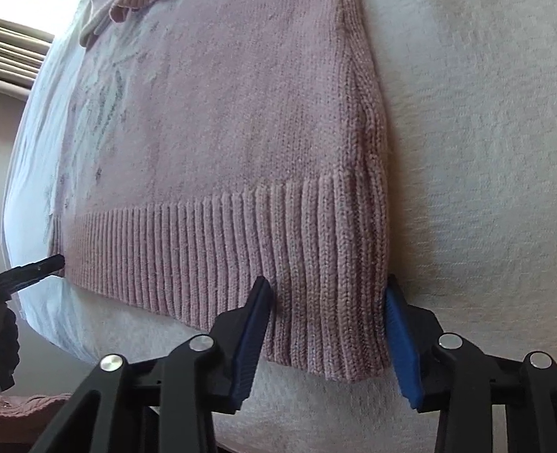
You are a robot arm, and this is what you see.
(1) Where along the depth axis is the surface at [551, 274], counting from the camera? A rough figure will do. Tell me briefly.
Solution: Roughly 78 mm.
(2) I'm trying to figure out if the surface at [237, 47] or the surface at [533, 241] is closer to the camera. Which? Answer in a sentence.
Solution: I'd say the surface at [533, 241].
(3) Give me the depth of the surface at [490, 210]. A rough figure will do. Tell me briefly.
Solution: Maybe 92 mm.
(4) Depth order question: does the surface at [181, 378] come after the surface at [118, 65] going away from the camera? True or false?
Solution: false
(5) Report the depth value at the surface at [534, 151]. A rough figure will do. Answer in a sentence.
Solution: It's roughly 82 mm from the lens.
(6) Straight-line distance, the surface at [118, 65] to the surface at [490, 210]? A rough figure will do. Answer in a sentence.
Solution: My estimate is 346 mm.
